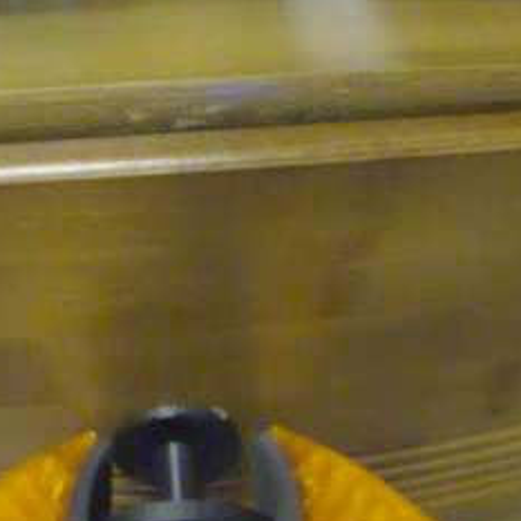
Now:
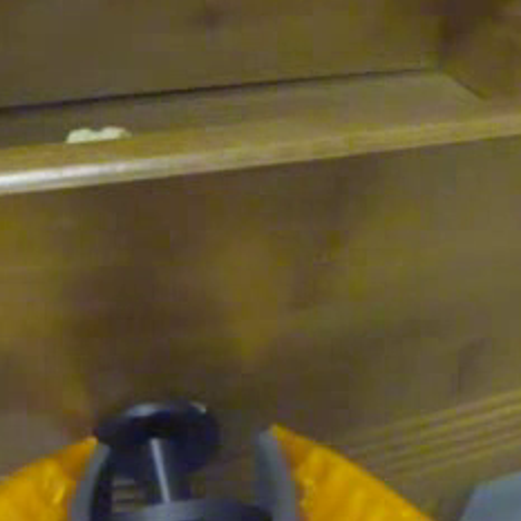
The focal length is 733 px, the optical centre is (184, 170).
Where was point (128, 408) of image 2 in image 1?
moved
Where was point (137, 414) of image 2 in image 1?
moved
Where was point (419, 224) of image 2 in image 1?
moved
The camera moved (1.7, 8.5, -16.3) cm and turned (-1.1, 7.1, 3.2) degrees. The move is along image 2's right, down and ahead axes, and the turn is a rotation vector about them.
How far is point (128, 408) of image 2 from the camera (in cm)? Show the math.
Same point in image 1: it moved, so can't triangulate
Depth by eye ≈ 13.7 cm
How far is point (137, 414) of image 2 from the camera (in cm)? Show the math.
Same point in image 1: it moved, so can't triangulate
Depth by eye ≈ 13.5 cm
